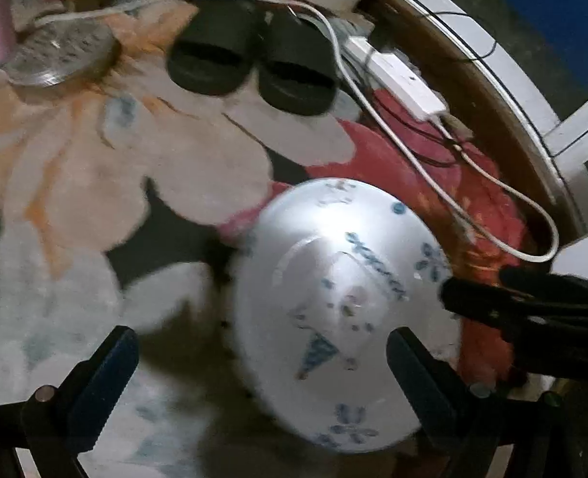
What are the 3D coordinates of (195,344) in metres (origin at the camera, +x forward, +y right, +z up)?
(0.189, -0.067, -0.073)

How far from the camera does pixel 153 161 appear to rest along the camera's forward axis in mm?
228

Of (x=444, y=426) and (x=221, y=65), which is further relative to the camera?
(x=221, y=65)

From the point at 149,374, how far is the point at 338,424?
0.421 feet

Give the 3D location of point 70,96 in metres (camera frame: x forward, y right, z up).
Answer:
(0.219, -0.228, 0.153)

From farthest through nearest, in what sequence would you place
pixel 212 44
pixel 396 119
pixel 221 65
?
pixel 396 119 > pixel 221 65 > pixel 212 44

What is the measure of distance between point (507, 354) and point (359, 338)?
0.866ft

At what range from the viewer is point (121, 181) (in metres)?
0.212

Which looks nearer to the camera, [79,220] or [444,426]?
[444,426]

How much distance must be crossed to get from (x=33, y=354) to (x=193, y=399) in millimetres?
125

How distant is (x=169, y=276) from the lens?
200mm

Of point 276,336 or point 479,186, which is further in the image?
point 479,186

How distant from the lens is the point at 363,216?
228 millimetres

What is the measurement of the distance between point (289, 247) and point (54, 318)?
178 millimetres

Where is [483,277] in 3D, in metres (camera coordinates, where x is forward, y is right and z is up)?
(0.323, 0.243, -0.047)

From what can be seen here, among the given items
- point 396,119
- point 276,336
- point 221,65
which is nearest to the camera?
point 276,336

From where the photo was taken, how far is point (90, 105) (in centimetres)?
22.5

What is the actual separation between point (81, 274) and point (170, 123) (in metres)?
0.159

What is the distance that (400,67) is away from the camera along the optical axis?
410 millimetres

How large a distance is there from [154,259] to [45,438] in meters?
0.169

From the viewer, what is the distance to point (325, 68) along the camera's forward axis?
30.4 cm

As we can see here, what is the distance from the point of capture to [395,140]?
1.125ft

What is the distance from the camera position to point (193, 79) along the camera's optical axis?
0.258 metres
